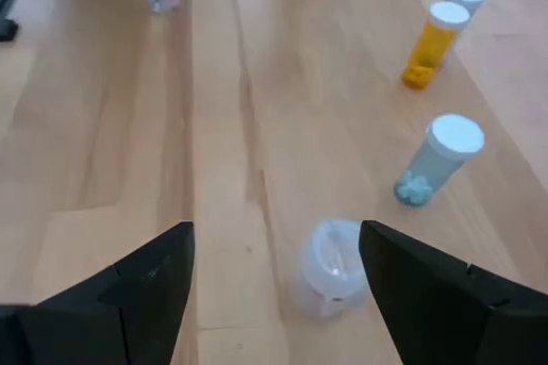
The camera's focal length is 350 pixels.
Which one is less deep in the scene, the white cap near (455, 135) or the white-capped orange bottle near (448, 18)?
white cap
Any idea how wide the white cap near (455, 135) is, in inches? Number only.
1.0
